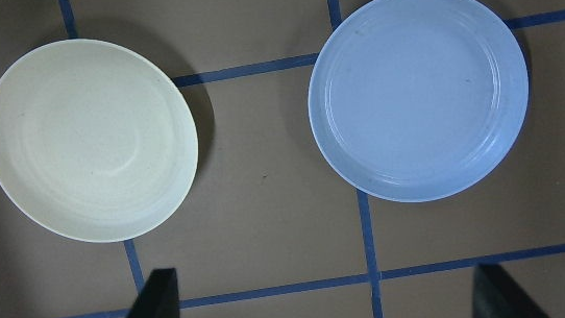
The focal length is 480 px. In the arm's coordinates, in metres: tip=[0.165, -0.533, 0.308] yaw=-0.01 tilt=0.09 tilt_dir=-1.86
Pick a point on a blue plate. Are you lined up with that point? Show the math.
Blue plate: pixel (417, 99)
Going straight down, the gripper lands at: (308, 109)
Offset right in the image ≈ 0.106 m
Offset up in the image ≈ 0.004 m
Image right, in the arm's axes = (cos(yaw), sin(yaw)) = (cos(-0.01), sin(-0.01)) = (1.000, -0.010)
Image up, in the arm's axes = (-sin(yaw), cos(yaw)) = (0.010, 1.000)
Move = offset right × image right + offset up × image up = 0.106 × (1.000, -0.010) + 0.004 × (0.010, 1.000) = (0.106, 0.003) m
New position = tip + move = (0.165, -0.533) + (0.106, 0.003) = (0.271, -0.530) m
Length of the move = √(0.106² + 0.003²) = 0.106 m
Lined up (within 0.02 m)? 0.106 ≥ 0.02, so no
